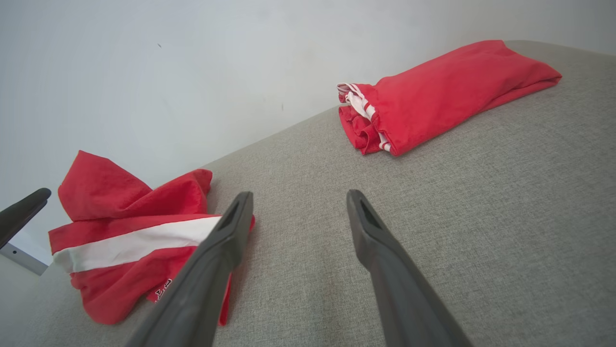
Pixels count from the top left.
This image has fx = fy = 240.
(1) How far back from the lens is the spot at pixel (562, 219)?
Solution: 138 millimetres or so.
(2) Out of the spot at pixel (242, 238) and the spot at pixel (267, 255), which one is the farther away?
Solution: The spot at pixel (267, 255) is further away.
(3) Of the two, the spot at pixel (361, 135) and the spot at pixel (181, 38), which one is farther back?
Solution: That would be the spot at pixel (181, 38).
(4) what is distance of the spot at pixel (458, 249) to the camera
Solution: 151 millimetres or so.
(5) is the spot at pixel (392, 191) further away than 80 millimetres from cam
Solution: Yes
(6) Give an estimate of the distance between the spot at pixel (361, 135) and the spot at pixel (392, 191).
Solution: Roughly 81 millimetres.
